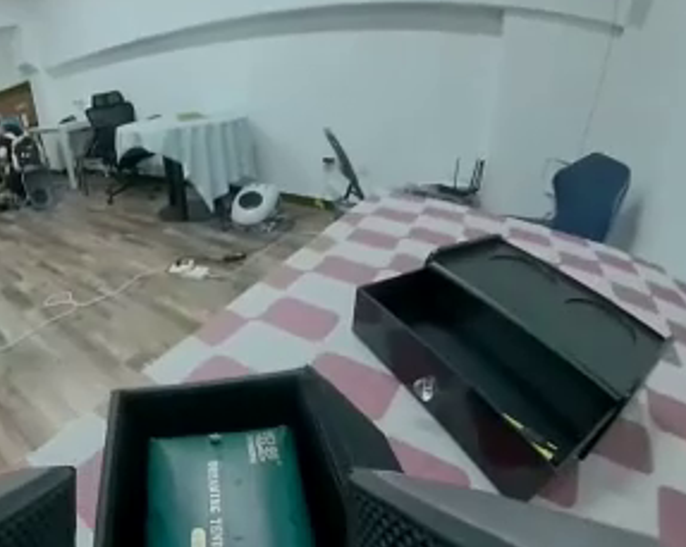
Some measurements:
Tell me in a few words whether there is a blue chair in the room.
Yes, there is.
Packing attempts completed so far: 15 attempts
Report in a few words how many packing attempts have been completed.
15 attempts
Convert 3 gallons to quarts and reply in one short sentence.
Three gallons is 12 quarts.
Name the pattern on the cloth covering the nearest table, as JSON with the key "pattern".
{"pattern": "checkered"}
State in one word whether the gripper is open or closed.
Open
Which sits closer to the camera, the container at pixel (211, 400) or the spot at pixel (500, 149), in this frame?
the container at pixel (211, 400)
